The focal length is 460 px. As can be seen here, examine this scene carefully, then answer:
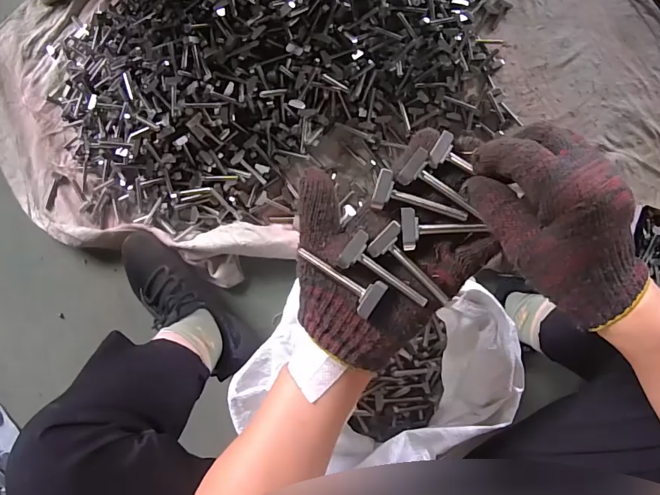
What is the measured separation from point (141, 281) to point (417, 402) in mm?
403

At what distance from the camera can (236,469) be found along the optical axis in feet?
0.910

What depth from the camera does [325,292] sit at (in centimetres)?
29.5

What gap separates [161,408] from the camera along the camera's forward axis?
1.237 ft

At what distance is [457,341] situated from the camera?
42.9 cm

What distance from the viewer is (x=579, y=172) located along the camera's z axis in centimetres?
21.4

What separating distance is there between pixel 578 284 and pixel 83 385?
39.0cm

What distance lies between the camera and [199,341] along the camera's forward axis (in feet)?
1.699

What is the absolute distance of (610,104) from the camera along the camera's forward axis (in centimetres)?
65.5

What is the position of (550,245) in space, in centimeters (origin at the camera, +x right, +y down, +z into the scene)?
(11.7, -0.3, 22.8)

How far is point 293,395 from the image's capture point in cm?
29.1

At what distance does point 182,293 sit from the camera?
568 mm

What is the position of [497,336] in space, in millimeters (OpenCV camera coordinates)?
(149, 79, 385)

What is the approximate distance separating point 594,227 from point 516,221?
47 millimetres

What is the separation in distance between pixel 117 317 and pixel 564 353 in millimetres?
661

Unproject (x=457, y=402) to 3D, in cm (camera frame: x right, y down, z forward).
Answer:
(13.2, 16.2, 45.0)
